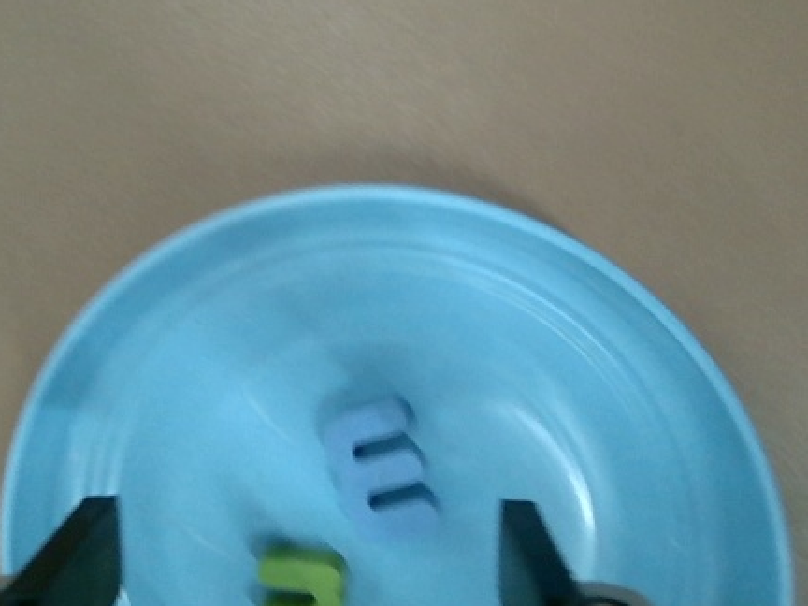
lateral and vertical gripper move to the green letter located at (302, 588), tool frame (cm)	0.4 to the left, then 2.8 down
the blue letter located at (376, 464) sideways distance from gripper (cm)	1.6 to the right
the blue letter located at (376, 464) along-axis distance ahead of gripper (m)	0.029
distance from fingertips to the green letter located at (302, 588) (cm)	4.3
